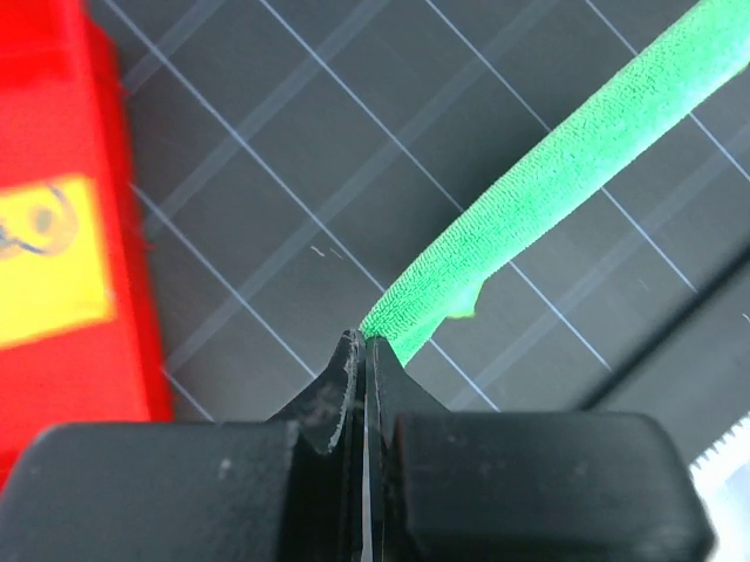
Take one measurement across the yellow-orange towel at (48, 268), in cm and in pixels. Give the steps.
True size ≈ 13.8 cm
Edge pixels: (34, 184), (59, 331)
Size in the image = √((59 - 34)² + (331 - 184)²) = 149 px
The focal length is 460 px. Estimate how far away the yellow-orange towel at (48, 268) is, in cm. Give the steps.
Depth = focal length × true size / size in the image = 460 × 13.8 / 149 = 42.6 cm
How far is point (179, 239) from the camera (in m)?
0.44
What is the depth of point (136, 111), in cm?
43.1
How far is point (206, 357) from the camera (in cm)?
44.2
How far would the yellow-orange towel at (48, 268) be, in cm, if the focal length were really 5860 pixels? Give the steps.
Depth = focal length × true size / size in the image = 5860 × 13.8 / 149 = 542.7 cm
